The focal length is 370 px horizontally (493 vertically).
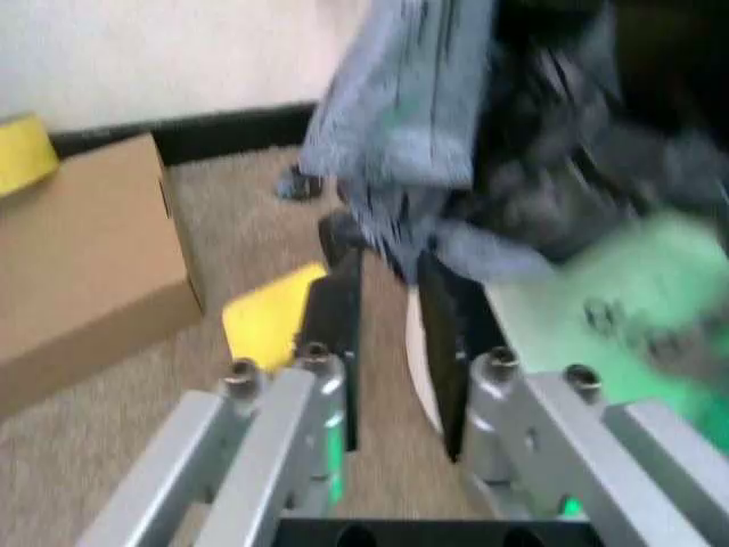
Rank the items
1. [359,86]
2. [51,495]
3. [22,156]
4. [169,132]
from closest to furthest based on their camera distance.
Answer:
[359,86] → [51,495] → [22,156] → [169,132]

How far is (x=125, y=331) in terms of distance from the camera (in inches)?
13.56

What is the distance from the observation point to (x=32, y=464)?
12.15 inches

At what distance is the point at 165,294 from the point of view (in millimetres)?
347

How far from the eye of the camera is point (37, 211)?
1.198 feet

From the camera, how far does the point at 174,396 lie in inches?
13.74

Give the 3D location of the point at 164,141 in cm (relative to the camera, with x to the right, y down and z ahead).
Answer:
(-26.2, -13.2, 47.2)

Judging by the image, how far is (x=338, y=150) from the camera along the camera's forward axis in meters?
0.14

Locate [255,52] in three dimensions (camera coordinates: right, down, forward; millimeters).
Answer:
(-133, -203, 441)

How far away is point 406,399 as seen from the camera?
36.2 centimetres

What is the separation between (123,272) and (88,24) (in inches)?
8.30

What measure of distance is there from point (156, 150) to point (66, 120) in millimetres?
118

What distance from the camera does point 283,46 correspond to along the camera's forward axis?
1.455ft

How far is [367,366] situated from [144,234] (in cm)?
24.7

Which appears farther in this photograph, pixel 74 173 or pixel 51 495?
pixel 74 173

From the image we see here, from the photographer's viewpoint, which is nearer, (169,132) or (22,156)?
(22,156)

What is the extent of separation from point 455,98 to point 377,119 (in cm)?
2.7
